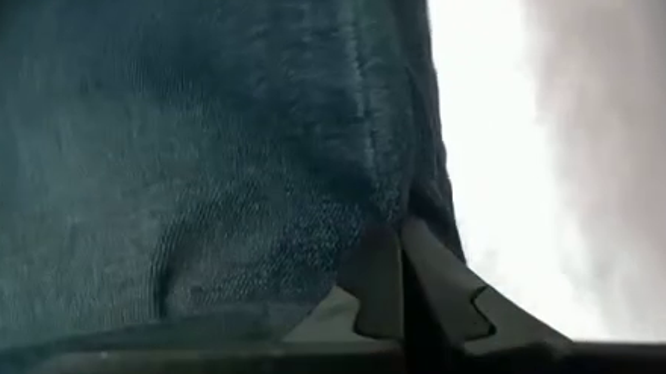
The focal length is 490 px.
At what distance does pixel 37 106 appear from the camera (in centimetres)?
15.4

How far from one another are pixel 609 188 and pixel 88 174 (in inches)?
6.86

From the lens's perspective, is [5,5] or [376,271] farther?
[5,5]

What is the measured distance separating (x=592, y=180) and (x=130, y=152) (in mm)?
156

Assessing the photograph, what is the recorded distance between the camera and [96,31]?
0.152 metres

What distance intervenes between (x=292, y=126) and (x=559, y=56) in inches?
4.29

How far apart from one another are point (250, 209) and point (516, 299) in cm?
9.6

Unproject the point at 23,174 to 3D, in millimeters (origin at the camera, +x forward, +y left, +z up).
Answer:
(153, 96, 4)

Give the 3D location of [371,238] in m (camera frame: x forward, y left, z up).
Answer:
(0.093, -0.007, -0.010)

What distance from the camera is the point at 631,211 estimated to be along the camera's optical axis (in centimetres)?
17.2

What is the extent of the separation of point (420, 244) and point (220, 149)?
0.074 metres

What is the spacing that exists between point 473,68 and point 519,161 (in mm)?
38

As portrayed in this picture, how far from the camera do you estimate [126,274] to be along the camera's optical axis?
14.2cm

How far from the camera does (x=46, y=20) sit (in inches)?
6.10

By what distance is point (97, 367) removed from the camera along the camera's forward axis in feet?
0.117

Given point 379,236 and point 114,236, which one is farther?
point 114,236

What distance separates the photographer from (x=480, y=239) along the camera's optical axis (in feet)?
0.557

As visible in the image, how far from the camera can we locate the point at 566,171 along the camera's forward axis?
17.3cm

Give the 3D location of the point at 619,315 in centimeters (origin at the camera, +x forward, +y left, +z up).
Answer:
(16.8, -9.9, -4.4)

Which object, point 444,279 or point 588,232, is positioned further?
point 588,232

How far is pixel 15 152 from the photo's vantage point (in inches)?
6.07
